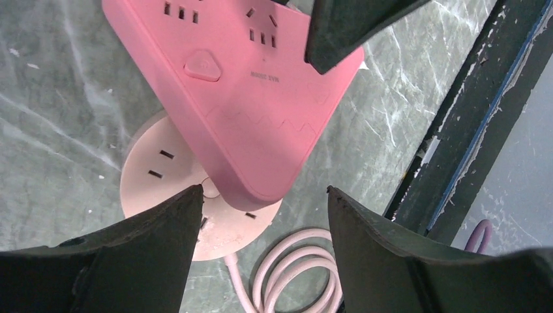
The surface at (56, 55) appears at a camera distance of 14.7 centimetres.
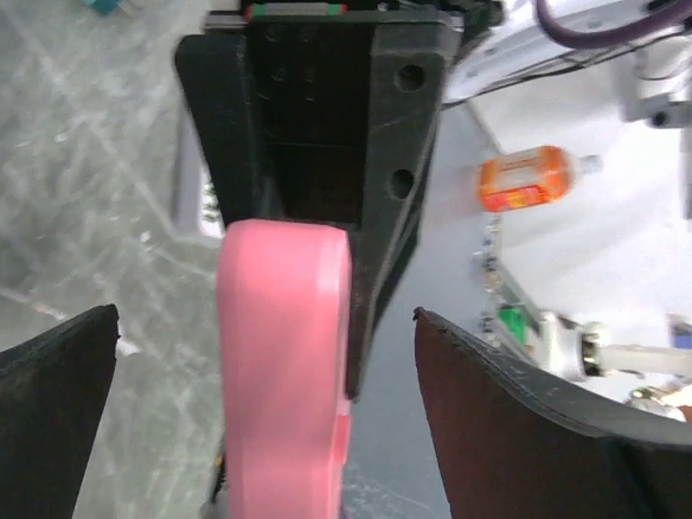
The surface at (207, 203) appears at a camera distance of 41.2 centimetres.
